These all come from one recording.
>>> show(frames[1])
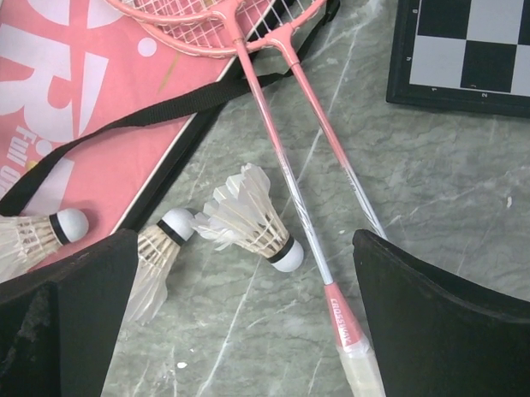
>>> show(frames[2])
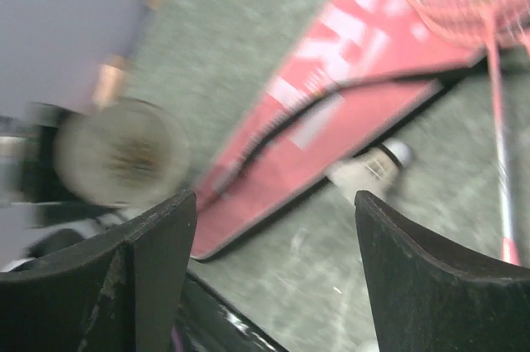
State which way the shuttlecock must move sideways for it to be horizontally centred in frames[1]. Right
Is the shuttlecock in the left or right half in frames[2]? Right
